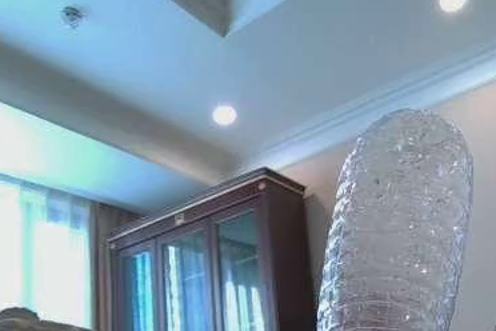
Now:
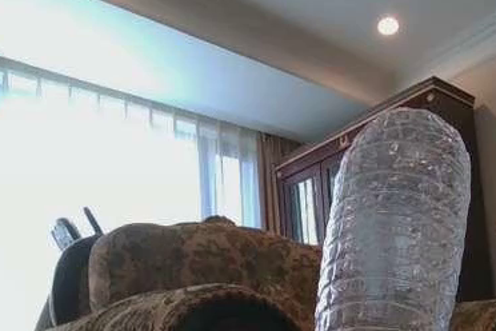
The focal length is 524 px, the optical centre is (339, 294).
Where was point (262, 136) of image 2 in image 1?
[96, 205]
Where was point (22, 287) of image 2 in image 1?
out of view
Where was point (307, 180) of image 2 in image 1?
[143, 253]
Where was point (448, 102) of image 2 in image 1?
[280, 190]
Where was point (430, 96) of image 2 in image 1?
[261, 185]
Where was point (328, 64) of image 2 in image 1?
[165, 144]
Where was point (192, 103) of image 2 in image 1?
[11, 168]
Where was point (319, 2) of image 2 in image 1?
[154, 87]
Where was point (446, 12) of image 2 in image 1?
[278, 109]
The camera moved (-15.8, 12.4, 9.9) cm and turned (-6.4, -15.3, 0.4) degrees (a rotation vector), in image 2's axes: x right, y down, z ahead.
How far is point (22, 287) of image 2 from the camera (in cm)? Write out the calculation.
In image 1: out of view, so can't triangulate
Depth: about 282.6 cm
